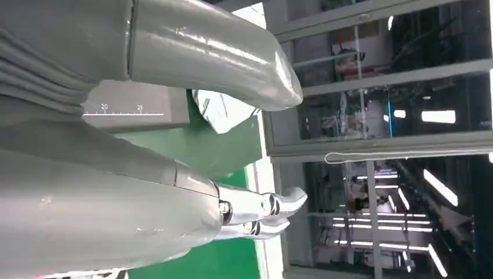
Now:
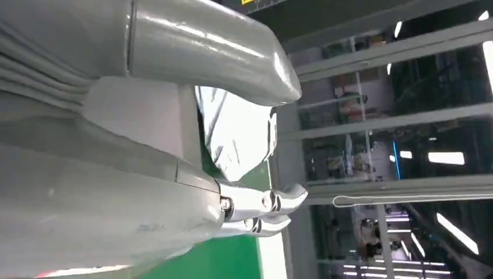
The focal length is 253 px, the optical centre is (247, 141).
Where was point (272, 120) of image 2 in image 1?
hidden
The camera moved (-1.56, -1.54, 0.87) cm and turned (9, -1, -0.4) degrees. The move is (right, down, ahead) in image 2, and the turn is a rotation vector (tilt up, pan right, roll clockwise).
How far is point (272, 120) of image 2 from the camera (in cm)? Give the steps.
In image 1: hidden, so can't triangulate
Estimated depth ≈ 66.0 cm
